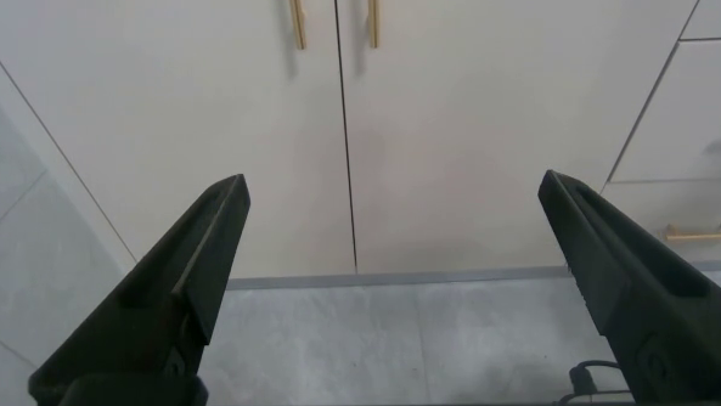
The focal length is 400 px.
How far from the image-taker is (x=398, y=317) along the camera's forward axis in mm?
782

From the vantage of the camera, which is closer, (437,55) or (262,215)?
(437,55)

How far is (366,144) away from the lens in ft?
1.777

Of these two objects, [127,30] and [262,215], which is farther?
[262,215]

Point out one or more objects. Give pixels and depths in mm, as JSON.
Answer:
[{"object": "cabinet doors", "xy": [467, 124], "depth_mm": 528}]

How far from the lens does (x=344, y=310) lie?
79.5cm

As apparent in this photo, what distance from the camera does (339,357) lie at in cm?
72.7

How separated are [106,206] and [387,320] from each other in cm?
52.0

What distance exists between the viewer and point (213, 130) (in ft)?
1.697

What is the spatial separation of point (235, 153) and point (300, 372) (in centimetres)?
41.1

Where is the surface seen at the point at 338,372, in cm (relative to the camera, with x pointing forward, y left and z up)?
(70.9, 3.9, -30.3)

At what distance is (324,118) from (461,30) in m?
0.194

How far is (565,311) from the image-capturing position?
78.4 cm

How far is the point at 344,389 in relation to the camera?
0.688 metres

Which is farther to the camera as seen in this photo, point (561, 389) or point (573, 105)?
point (561, 389)

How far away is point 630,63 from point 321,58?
14.83 inches

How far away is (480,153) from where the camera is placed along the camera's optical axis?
0.562 m

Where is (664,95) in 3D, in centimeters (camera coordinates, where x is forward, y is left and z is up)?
(50.8, -39.7, 14.1)
